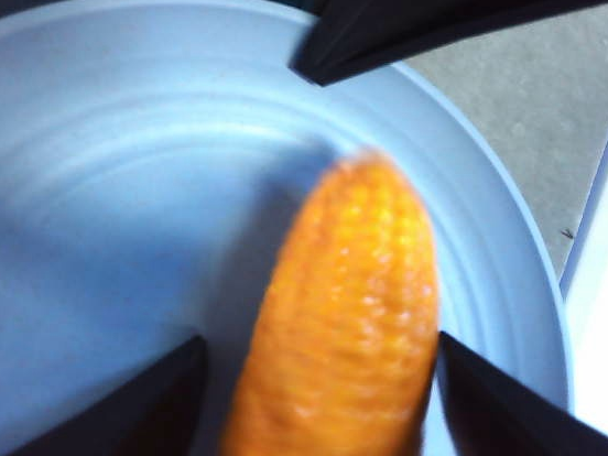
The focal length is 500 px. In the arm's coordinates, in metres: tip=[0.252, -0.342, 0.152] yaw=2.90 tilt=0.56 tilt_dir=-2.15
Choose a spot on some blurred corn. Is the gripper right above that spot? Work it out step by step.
Blurred corn: pixel (342, 327)
Spot straight below the gripper: (326, 347)
Gap right in the image ≈ 0.000 m
Gap up in the image ≈ 0.006 m
Image right, in the arm's axes = (cos(yaw), sin(yaw)) = (cos(2.90), sin(2.90)) = (-0.971, 0.239)
Image up, in the arm's axes = (-sin(yaw), cos(yaw)) = (-0.239, -0.971)
Move = gap right · image right + gap up · image up = 0.000 · (-0.971, 0.239) + 0.006 · (-0.239, -0.971) = (-0.001, -0.006) m
Target = tip + move = (0.252, -0.342) + (-0.001, -0.006) = (0.251, -0.348) m
Length of the move = √((-0.001)² + (-0.006)²) = 0.006 m
Lined up (within 0.02 m)? 0.006 < 0.02, so yes
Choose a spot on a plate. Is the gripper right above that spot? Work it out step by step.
Plate: pixel (95, 183)
Spot straight below the gripper: (326, 347)
Gap right in the image ≈ -0.057 m
Gap up in the image ≈ 0.042 m
Image right, in the arm's axes = (cos(yaw), sin(yaw)) = (cos(2.90), sin(2.90)) = (-0.971, 0.239)
Image up, in the arm's axes = (-sin(yaw), cos(yaw)) = (-0.239, -0.971)
Move = gap right · image right + gap up · image up = -0.057 · (-0.971, 0.239) + 0.042 · (-0.239, -0.971) = (0.045, -0.054) m
Target = tip + move = (0.252, -0.342) + (0.045, -0.054) = (0.297, -0.396) m
Length of the move = √(0.045² + (-0.054)²) = 0.070 m
Lined up (within 0.02 m)? 0.070 ≥ 0.02, so no
